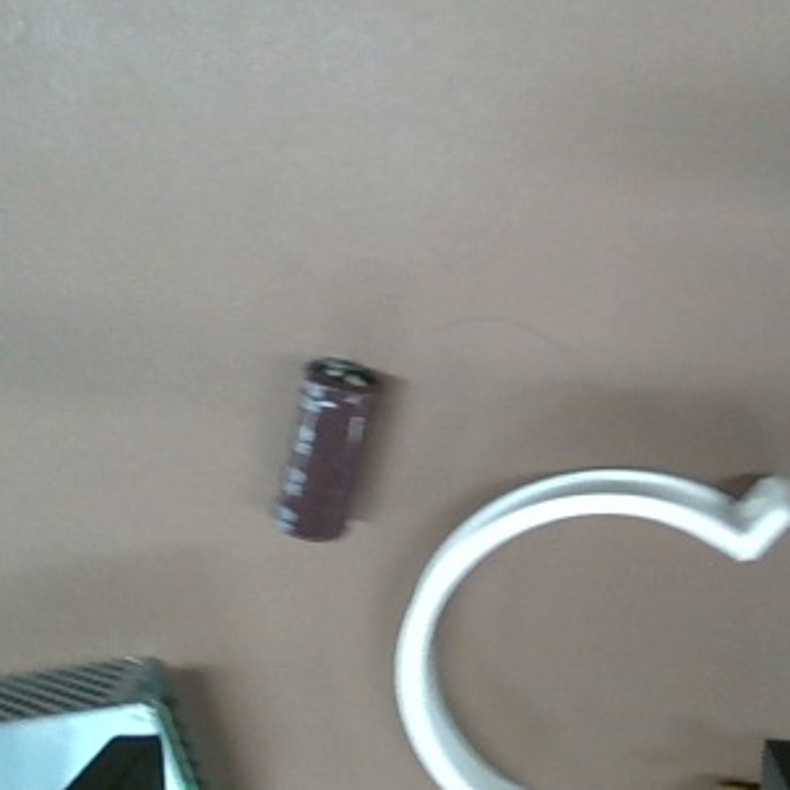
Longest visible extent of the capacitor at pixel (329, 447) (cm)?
about 6.7 centimeters

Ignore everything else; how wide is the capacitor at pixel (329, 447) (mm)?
about 27 millimeters

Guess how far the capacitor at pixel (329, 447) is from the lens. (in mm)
about 363 millimeters

